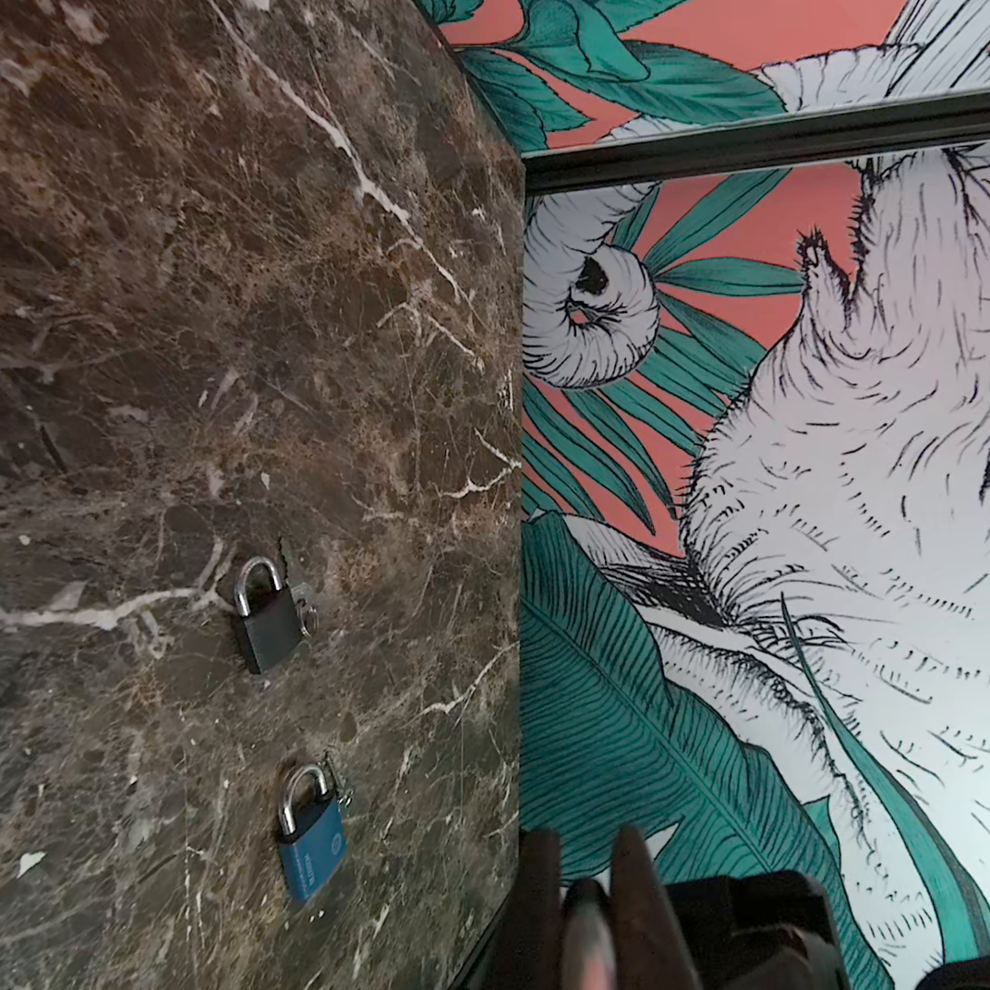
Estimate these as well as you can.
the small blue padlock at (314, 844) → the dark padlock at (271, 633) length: 116 millimetres.
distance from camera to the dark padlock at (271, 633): 303 millimetres.
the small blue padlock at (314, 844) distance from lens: 333 millimetres.
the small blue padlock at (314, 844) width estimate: 35 millimetres.
